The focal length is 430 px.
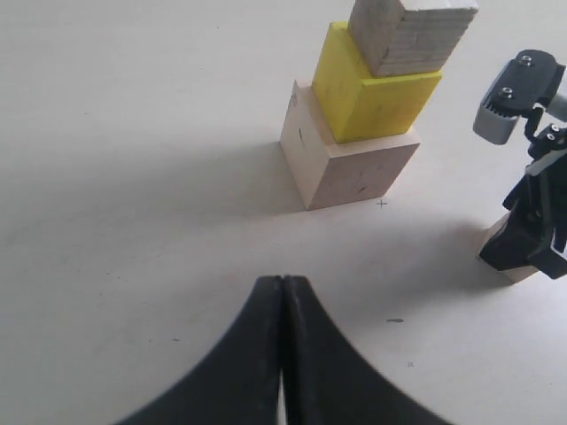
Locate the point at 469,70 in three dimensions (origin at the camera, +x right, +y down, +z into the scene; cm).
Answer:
(22.6, -14.8, 53.1)

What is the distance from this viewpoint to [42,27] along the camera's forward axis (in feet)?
1.44

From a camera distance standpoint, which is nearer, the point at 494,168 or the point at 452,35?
the point at 452,35

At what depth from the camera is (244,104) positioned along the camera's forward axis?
0.43m

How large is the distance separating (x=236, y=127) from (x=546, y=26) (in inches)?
19.42

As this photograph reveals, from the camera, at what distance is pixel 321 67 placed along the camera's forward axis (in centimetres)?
32.3

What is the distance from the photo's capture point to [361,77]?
0.907 ft

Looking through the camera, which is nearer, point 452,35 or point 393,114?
point 452,35

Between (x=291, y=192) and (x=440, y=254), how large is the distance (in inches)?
5.52

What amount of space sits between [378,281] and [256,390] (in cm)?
30.2

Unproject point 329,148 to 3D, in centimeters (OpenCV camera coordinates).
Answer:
(3.5, -3.3, 31.9)

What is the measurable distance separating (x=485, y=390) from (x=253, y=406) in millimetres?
322

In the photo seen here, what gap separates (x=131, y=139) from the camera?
386mm

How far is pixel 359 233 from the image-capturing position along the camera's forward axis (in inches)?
14.78

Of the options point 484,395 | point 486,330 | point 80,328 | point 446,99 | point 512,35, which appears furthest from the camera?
point 512,35

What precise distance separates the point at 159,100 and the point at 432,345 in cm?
31.9

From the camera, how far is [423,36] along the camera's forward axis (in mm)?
256

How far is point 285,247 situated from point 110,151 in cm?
17.1

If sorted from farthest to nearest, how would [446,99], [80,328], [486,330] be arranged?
[446,99] > [486,330] > [80,328]

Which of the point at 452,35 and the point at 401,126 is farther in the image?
the point at 401,126

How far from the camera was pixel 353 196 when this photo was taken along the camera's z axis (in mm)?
382

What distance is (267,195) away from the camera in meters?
0.38

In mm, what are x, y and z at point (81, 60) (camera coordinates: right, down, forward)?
(-194, -128, 426)
